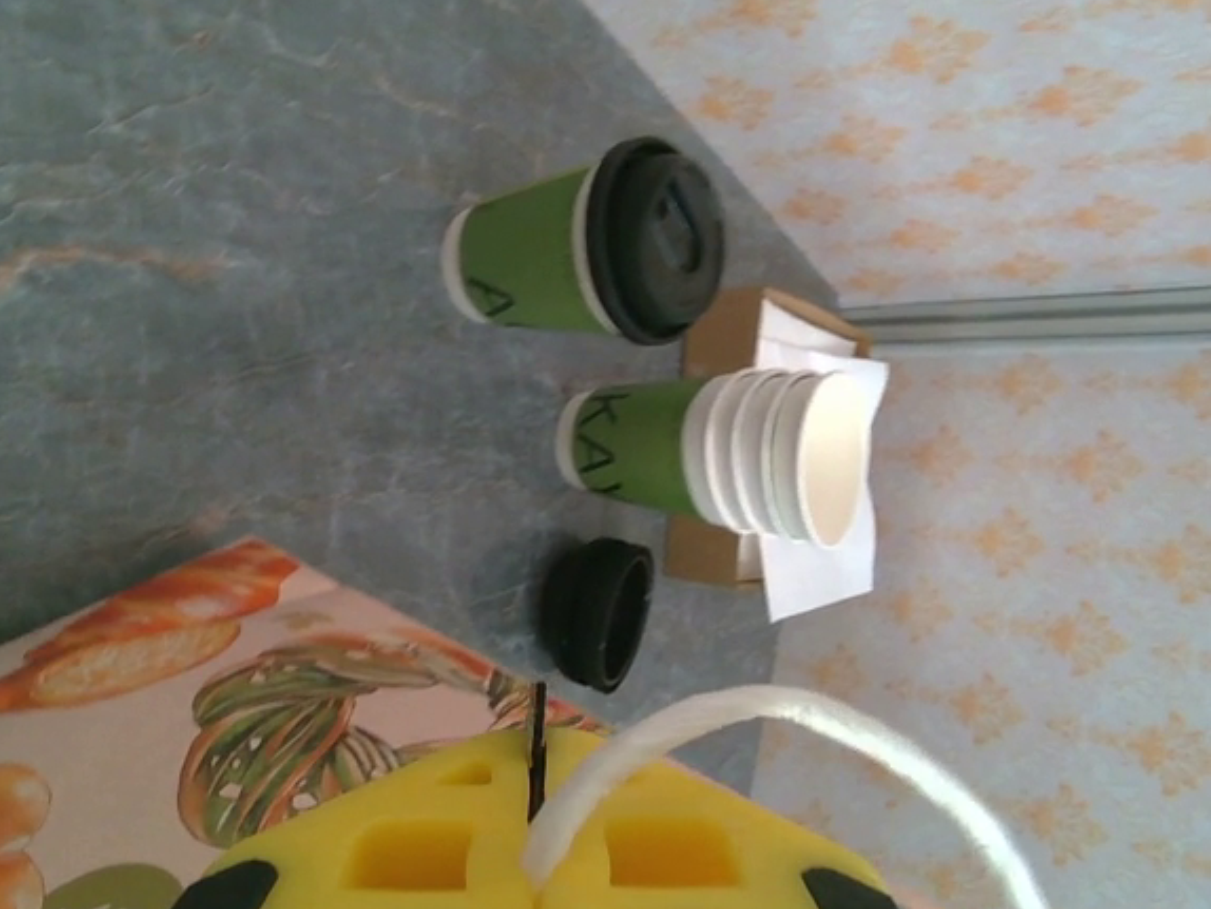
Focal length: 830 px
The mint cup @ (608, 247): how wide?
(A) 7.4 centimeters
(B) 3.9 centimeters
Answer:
A
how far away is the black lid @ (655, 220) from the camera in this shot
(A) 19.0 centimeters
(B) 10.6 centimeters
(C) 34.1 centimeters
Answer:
C
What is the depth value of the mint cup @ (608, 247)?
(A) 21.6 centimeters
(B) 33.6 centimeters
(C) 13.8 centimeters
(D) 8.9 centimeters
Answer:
B
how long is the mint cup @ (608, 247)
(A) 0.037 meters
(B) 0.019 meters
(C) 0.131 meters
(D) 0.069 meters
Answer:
C
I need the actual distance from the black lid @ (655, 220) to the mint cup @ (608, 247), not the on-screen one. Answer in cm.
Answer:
2.4 centimeters.
